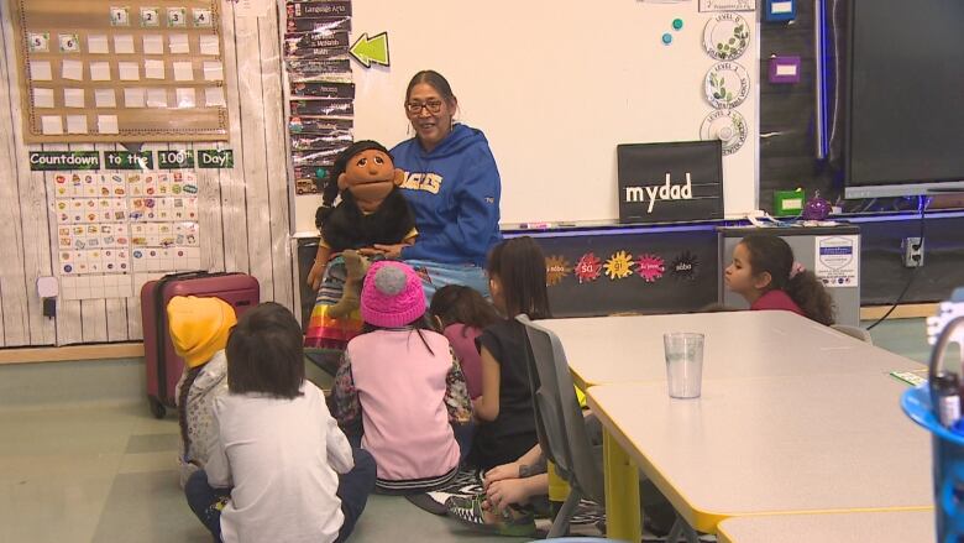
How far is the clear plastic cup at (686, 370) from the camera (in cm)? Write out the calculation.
Edge pixels: (683, 332), (683, 399)
Actual size ≈ 11.4 cm
Size in pixels = 399 − 332 = 67 px
Focal length ≈ 940 px
Distance from the camera = focal length × actual size ÷ size in pixels = 940 × 11.4 ÷ 67 = 159.9 cm
